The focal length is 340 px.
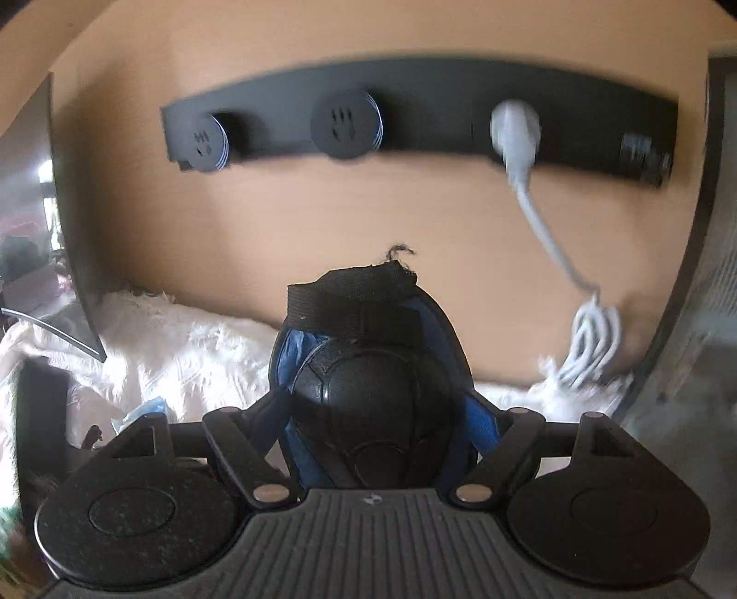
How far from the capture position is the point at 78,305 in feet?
1.12

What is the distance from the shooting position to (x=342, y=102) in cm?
21.8

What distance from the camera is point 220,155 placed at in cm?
26.9

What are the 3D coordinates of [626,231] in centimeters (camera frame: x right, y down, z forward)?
(21.8, -7.1, 23.3)

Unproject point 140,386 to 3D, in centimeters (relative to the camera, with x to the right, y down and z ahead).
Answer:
(-33.5, 10.5, 40.5)

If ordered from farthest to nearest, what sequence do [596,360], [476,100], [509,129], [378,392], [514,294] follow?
[514,294]
[596,360]
[476,100]
[509,129]
[378,392]

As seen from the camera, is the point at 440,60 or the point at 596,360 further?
the point at 596,360

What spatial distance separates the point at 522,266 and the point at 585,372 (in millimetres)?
116

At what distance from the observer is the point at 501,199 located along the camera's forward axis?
0.853 ft

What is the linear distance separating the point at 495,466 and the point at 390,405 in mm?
50

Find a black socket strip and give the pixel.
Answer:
[414,115]

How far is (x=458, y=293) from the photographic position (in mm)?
321

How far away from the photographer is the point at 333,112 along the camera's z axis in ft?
0.73

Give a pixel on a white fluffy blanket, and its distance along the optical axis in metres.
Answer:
(184, 349), 0.407 metres

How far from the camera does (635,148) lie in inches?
7.11

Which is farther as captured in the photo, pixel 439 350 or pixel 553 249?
pixel 553 249

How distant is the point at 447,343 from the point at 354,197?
0.22 metres

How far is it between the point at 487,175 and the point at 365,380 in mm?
215

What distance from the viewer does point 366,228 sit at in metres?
0.31
